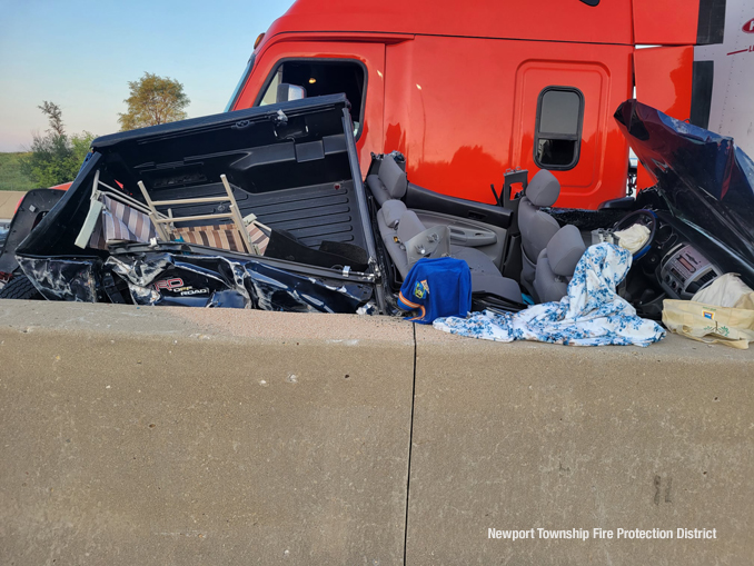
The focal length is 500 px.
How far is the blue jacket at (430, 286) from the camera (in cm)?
223.4
